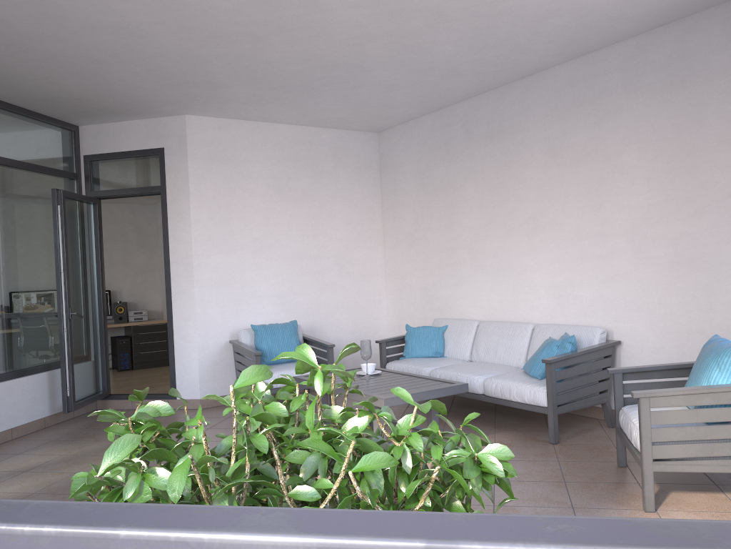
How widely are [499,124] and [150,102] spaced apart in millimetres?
3195

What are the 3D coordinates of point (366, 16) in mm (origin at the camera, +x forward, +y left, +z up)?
(4048, -7, 1650)

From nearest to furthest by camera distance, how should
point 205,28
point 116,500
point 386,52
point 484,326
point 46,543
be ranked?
point 46,543, point 116,500, point 205,28, point 386,52, point 484,326

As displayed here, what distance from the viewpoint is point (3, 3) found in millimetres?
3612

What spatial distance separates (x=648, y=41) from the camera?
15.0 feet

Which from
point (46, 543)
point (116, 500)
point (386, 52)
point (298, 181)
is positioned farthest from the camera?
point (298, 181)

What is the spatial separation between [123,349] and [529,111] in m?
7.31

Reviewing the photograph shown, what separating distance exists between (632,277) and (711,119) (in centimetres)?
122

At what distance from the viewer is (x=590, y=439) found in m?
4.49

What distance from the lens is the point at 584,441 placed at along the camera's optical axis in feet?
14.7

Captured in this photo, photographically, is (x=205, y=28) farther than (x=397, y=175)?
No

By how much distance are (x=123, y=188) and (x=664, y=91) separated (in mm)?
4967

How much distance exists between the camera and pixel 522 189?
5.63 m

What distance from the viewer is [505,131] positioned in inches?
228

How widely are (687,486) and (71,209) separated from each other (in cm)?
545

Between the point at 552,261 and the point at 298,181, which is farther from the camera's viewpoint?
the point at 298,181

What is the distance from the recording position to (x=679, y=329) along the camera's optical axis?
447cm

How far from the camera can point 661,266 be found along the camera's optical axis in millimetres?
4565

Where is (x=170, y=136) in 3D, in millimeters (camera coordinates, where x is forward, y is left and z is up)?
(6263, 1932, 1367)

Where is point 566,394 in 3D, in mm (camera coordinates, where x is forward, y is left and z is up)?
(4499, -1428, -855)

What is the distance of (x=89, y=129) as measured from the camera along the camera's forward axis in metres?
6.45

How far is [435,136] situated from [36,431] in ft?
15.5
